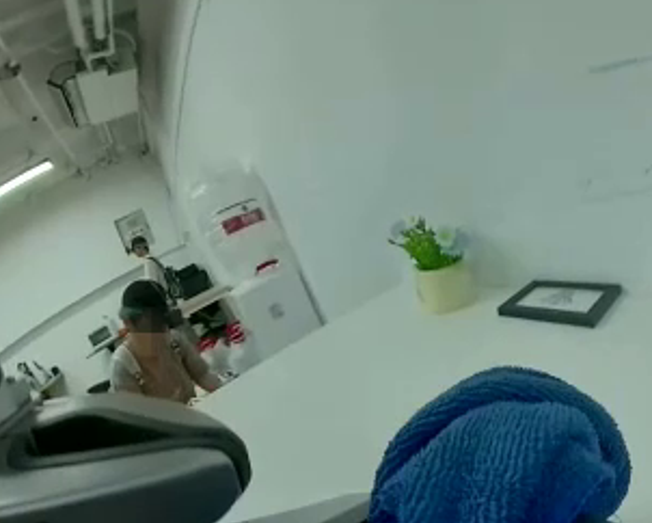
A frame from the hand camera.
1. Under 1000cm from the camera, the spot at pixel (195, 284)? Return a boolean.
true
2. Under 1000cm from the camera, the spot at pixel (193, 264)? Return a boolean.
true
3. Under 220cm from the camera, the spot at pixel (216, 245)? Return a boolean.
true
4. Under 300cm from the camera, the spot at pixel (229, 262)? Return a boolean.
true
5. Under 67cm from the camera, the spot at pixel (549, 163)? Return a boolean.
true
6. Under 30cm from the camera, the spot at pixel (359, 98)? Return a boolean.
false
